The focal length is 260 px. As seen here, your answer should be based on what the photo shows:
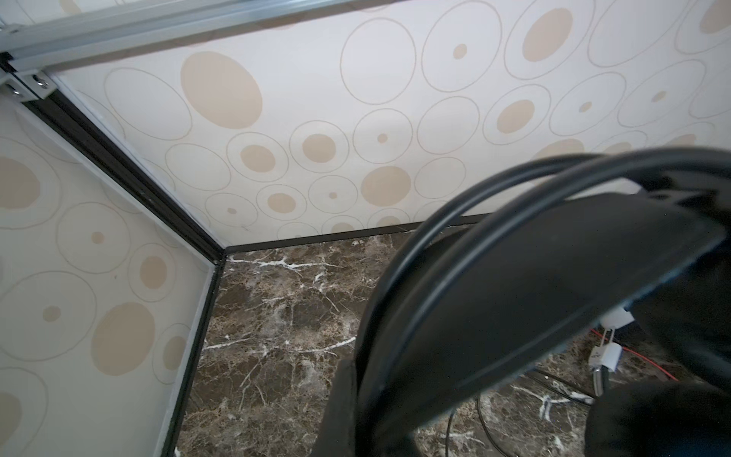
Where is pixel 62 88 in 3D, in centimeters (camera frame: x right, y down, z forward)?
(-40.0, -17.5, 34.0)

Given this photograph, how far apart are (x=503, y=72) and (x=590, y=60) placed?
4.79 inches

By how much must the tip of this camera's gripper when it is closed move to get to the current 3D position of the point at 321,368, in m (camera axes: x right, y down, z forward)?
(-0.072, 0.179, 0.353)

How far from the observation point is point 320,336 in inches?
18.74

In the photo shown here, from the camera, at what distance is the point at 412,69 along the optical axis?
358 mm

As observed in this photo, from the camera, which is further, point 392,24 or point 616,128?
point 616,128

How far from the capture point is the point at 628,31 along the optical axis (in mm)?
336

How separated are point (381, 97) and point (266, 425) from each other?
1.691ft

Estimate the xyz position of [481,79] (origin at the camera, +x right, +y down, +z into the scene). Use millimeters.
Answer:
(174, -203, 375)

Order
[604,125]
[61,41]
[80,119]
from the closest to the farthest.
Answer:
[61,41] < [80,119] < [604,125]

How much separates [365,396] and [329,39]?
0.370 metres

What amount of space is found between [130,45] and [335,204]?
37.0 cm

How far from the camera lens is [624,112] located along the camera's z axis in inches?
16.86

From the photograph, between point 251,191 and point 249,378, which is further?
point 251,191

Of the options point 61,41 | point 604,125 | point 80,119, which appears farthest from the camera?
point 604,125

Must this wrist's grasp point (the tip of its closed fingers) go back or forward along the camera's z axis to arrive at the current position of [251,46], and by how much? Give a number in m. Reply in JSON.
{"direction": "forward", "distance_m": 0.229}

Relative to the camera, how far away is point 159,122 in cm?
39.1

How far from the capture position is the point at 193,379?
46.8 centimetres

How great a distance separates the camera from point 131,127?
15.50 inches

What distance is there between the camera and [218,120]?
39.5cm

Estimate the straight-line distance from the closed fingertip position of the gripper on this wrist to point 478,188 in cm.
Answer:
7.5

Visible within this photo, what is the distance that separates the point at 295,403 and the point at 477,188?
0.465m

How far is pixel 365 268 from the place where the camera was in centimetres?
54.1

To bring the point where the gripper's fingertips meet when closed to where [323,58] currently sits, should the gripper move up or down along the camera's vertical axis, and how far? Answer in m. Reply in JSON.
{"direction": "up", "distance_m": 0.261}

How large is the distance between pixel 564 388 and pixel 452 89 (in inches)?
17.95

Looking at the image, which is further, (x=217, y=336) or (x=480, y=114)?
(x=217, y=336)

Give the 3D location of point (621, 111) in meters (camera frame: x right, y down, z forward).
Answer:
(0.433, -0.182, 0.426)
